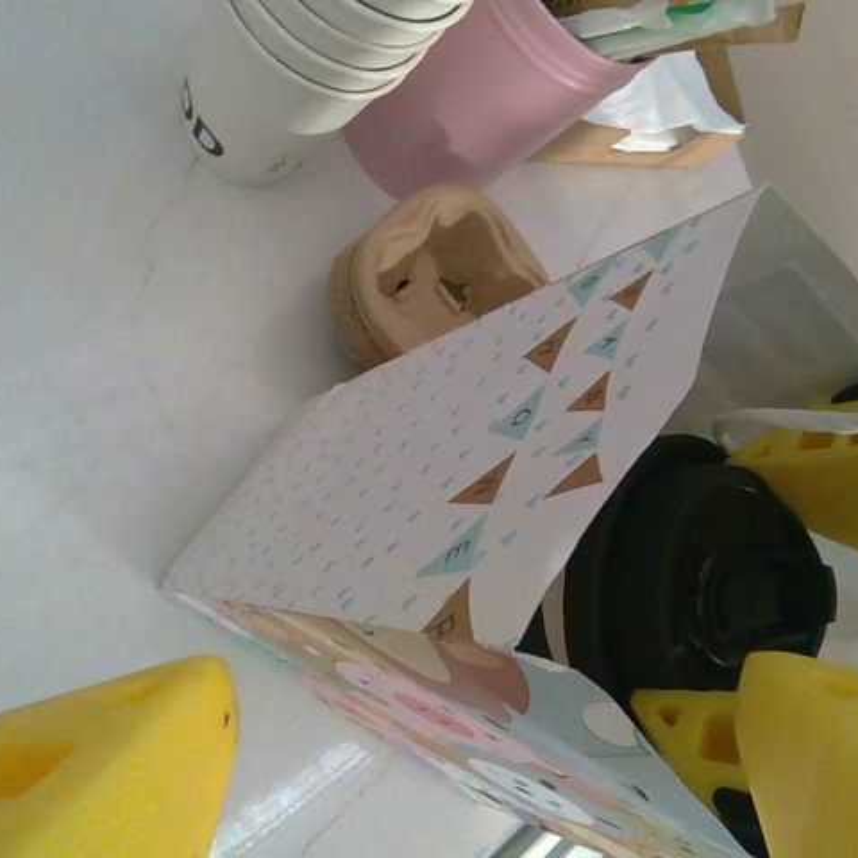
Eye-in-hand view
In the left-right direction, the pink holder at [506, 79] is displaced from the claw by 1.1 cm to the right.
Aligning the fingers with the pink holder, as seen in the wrist camera, takes a vertical move of 7.7 cm up.
Along where the gripper points, the separation between its tips and the pink holder is 29.4 cm.
